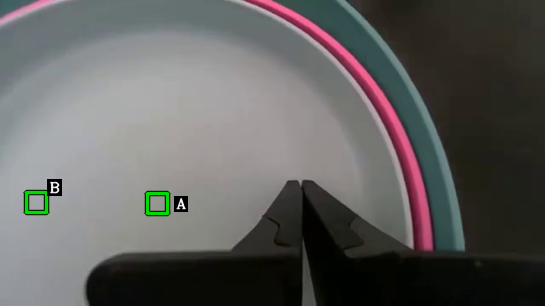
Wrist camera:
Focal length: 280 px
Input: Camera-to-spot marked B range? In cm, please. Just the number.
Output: 11.2
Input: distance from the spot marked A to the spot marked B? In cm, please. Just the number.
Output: 4.8
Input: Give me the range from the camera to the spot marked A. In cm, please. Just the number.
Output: 11.6
